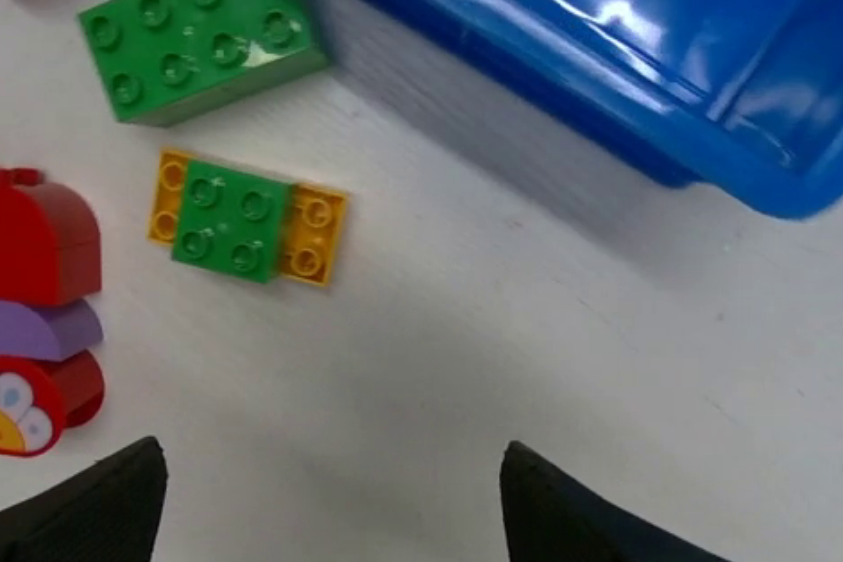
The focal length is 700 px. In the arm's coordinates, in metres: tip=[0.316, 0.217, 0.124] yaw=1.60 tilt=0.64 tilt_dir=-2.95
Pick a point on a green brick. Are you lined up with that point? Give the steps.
Green brick: at (213, 33)
Spot straight below the gripper: (381, 347)
Gap right in the image ≈ -0.044 m
Gap up in the image ≈ 0.097 m
Image right, in the arm's axes = (cos(yaw), sin(yaw)) = (cos(1.60), sin(1.60)) = (-0.029, 1.000)
Image up, in the arm's axes = (-sin(yaw), cos(yaw)) = (-1.000, -0.029)
Move = gap right × image right + gap up × image up = -0.044 × (-0.029, 1.000) + 0.097 × (-1.000, -0.029) = (-0.096, -0.047) m
Goal = tip + move = (0.316, 0.217) + (-0.096, -0.047) = (0.220, 0.170) m
Distance to move = √((-0.096)² + (-0.047)²) = 0.107 m
Lined up (within 0.02 m)? 0.107 ≥ 0.02, so no
